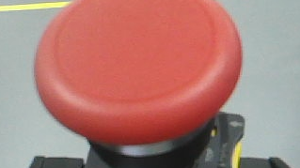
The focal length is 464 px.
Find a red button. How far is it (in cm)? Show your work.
Location: (139, 60)
Opposite edges: (35, 70), (242, 53)
Size in the image = √((242 − 35)² + (70 − 53)²) = 208 px
Real size ≈ 4.0 cm
Distance from the camera = focal length × real size / size in the image = 464 × 4.0 / 208 = 8.9 cm
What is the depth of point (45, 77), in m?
0.09
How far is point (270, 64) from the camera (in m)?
1.86
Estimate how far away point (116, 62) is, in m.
0.09
